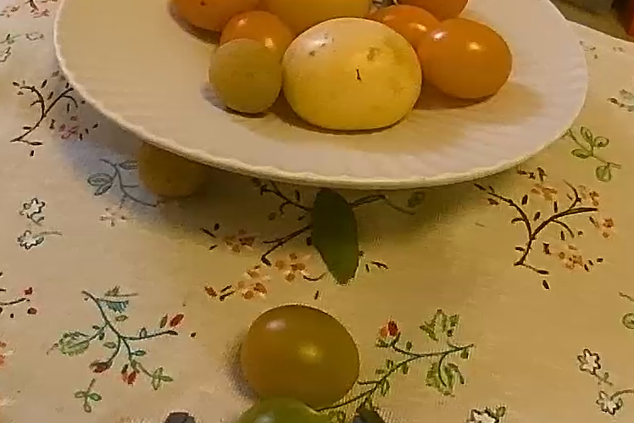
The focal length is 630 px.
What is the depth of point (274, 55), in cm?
21.3
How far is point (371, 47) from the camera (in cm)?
19.8
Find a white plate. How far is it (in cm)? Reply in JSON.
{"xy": [525, 128], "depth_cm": 19.6}
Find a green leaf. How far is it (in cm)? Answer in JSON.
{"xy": [336, 234], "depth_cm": 21.0}
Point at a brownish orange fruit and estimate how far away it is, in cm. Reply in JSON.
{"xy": [300, 354], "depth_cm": 16.2}
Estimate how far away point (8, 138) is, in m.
0.237
